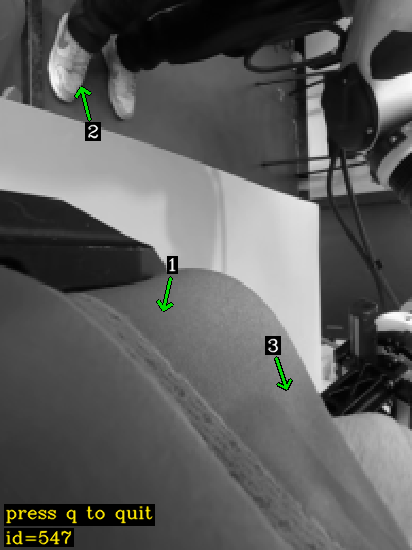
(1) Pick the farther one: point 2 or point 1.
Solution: Point 2
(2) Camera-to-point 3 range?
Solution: Approximately 0.074 m
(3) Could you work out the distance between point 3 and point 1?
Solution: Approximately 0.027 m
